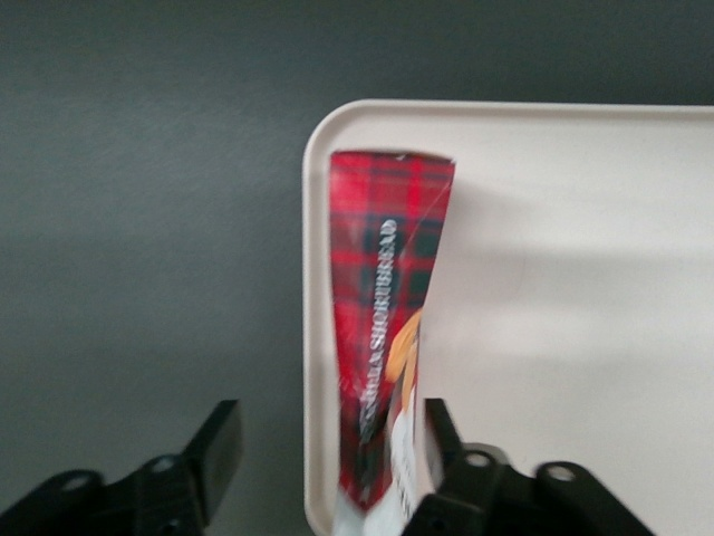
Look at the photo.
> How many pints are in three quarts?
6 pints
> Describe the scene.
A red tartan shortbread package lies along the left side of a cream tray with rounded corners. The tray rests on a plain dark grey-green surface. Two black gripper fingers reach in from the bottom of the view.
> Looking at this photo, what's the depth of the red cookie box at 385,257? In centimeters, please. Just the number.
13.7
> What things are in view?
Shortbread package, cream tray, black gripper fingers, dark surface
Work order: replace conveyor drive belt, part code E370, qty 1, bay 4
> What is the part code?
E370
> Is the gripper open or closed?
Open
